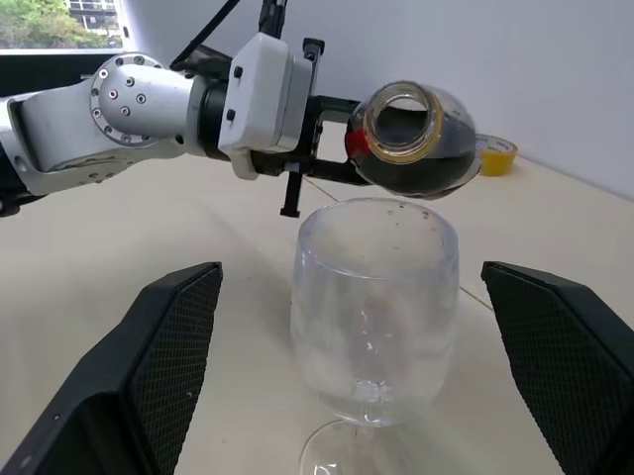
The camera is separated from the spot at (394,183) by 0.180 m.
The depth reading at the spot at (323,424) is 0.260 m.
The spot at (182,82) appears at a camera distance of 0.231 m.
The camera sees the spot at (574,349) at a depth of 0.068 m.
